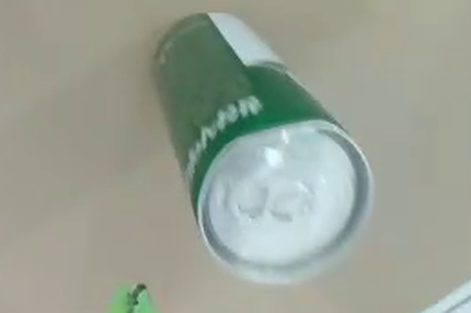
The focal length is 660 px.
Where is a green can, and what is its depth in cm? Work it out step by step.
Position in the image: (279, 181)
Edges: (192, 200), (309, 93)
Size in the image = sqrt((309 - 192)^2 + (200 - 93)^2) = 159 px
Real size ≈ 4.7 cm
Depth = focal length * real size / size in the image = 660 * 4.7 / 159 = 19.5 cm
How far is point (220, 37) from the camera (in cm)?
25.0
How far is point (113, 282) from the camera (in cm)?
32.8
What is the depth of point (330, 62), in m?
0.320
